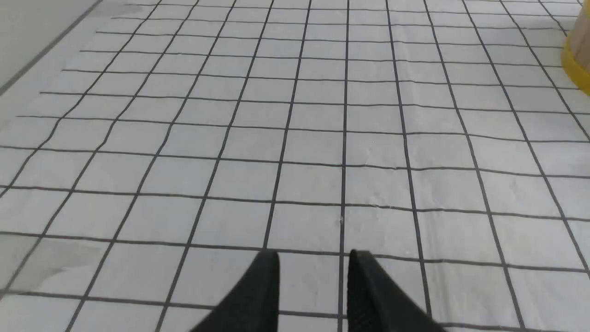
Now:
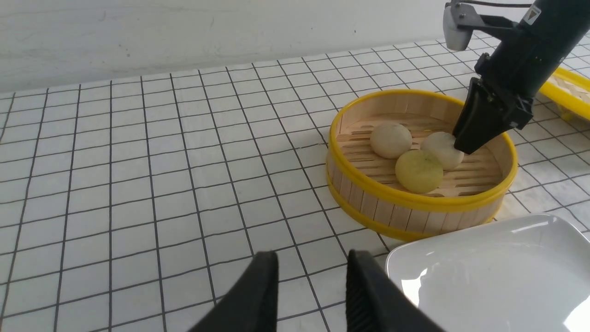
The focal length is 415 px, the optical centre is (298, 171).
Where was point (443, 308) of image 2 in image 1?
out of view
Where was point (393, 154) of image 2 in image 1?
out of view
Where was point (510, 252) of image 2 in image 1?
out of view
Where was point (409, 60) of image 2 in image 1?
out of view
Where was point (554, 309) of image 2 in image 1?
out of view
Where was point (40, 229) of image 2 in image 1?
[217, 51]
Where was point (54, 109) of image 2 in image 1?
out of view
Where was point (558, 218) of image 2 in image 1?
out of view
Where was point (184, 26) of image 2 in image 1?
out of view
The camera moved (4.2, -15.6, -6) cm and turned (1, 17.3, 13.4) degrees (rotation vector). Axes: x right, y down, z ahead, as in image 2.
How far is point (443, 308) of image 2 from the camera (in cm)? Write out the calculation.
Match in image 1: out of view, so can't triangulate
Depth by eye ≈ 41.6 cm
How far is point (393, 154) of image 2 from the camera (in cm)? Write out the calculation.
Match in image 1: out of view, so can't triangulate
Depth by eye ≈ 53.3 cm
